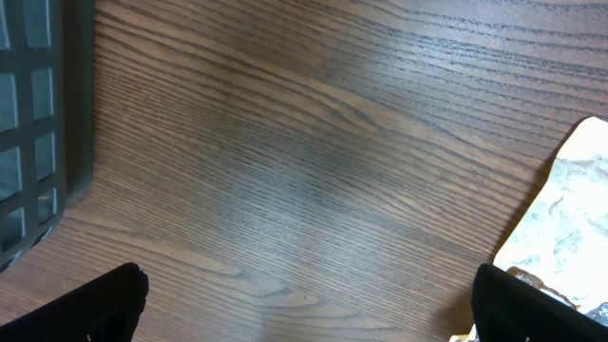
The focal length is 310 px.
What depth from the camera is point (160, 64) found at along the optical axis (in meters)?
0.194

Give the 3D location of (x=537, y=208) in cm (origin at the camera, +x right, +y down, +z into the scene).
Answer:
(14.4, 2.2, 18.9)

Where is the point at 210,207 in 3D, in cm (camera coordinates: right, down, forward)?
(-6.9, 2.6, 22.6)

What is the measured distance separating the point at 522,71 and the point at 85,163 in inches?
11.24

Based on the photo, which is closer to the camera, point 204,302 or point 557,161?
point 557,161

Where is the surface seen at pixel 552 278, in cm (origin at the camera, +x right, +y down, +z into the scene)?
(16.0, 6.9, 19.7)

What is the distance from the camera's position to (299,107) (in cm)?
19.1

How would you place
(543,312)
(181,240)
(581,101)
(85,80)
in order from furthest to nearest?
1. (181,240)
2. (85,80)
3. (581,101)
4. (543,312)

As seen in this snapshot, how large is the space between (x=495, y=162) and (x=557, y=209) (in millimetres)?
47

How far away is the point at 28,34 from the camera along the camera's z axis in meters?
0.143

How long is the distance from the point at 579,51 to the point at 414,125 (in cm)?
9.0

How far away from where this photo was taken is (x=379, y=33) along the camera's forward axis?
0.171 meters

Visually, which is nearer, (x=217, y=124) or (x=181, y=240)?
(x=217, y=124)

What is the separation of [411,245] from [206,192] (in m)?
0.150

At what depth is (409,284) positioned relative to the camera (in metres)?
0.225

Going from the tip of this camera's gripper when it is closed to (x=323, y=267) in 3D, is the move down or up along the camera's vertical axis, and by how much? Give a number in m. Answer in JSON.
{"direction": "down", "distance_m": 0.037}

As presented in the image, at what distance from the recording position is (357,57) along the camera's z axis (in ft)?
0.580

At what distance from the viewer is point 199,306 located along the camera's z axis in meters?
0.263

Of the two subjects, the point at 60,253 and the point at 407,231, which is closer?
the point at 407,231

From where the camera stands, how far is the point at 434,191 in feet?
0.651

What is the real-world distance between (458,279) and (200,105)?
0.701 feet

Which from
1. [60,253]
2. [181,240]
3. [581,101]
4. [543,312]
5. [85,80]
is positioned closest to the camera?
[543,312]

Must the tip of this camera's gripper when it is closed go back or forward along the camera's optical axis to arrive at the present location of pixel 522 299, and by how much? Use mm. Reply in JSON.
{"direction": "back", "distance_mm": 24}

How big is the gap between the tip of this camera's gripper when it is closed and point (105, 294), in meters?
0.052

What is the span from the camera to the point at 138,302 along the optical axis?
9.1cm

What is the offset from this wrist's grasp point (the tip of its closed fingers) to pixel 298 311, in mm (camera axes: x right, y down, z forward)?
(-4, 78, 153)

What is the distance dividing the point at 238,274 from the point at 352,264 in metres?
0.090
